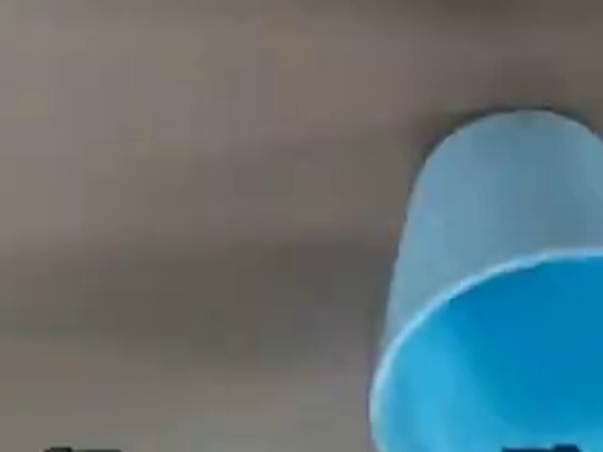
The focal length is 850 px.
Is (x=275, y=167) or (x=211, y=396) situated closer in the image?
(x=275, y=167)

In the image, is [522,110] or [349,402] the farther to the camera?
[349,402]

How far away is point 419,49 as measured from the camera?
20.8 centimetres

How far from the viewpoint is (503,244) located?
149 millimetres

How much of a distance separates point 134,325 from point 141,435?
4.6 centimetres

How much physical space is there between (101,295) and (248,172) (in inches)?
2.45

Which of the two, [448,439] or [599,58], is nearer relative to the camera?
[448,439]

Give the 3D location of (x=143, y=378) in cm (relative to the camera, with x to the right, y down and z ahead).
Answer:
(-4.9, 4.8, 27.3)

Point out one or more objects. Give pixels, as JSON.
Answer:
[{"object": "blue cup", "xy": [569, 328]}]

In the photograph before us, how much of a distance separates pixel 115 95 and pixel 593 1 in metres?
0.122

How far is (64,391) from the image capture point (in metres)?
0.278

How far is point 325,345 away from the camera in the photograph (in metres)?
0.260

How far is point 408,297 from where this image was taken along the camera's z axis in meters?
0.159

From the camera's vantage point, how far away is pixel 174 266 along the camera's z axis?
249 mm

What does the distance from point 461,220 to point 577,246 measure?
0.032 metres

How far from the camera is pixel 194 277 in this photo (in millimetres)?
250

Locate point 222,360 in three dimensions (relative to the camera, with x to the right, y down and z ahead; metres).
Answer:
(-0.024, 0.042, 0.266)

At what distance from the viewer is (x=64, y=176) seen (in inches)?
9.29
